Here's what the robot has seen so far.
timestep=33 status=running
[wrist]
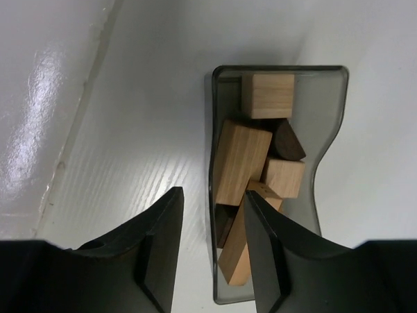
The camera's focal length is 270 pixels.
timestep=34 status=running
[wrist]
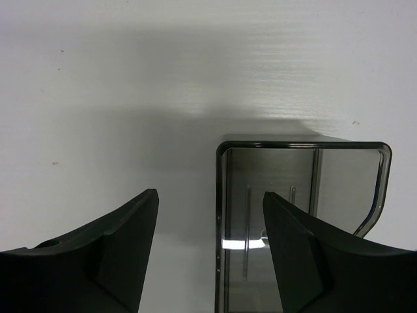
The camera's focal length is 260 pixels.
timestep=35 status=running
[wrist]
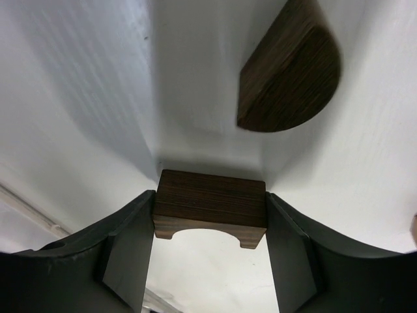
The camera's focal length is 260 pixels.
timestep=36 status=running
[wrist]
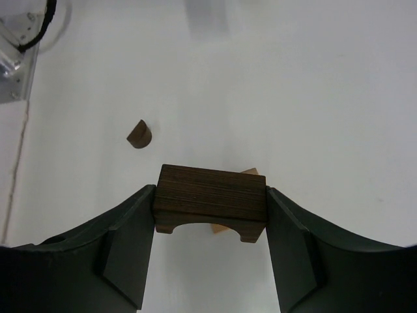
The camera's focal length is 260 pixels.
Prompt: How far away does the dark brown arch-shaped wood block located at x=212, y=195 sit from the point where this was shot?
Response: ~134 mm

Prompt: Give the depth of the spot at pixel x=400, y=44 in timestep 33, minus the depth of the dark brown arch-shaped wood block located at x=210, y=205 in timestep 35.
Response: 90 mm

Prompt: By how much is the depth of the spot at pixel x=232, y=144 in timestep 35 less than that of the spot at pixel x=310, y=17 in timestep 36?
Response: 323 mm

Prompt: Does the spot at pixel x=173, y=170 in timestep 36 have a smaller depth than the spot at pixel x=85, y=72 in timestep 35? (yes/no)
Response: No

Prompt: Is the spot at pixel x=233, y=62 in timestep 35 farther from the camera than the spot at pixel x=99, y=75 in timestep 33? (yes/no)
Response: No

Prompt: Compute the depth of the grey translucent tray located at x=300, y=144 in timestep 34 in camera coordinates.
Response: ~173 mm

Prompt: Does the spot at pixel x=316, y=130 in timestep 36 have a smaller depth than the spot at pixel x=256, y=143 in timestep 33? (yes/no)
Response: No

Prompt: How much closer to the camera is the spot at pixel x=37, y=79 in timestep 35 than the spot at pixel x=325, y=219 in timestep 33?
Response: 151 mm

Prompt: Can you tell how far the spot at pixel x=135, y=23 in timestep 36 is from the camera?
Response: ~471 mm

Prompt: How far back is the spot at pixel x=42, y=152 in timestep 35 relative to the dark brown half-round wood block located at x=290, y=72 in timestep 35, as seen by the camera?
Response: ~82 mm

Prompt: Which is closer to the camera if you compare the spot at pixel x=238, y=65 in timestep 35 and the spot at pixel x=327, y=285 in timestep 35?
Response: The spot at pixel x=327, y=285 in timestep 35

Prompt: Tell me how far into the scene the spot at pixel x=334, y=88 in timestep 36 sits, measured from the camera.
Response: ~390 mm

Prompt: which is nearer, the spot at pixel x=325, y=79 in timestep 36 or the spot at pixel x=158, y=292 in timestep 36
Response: The spot at pixel x=158, y=292 in timestep 36

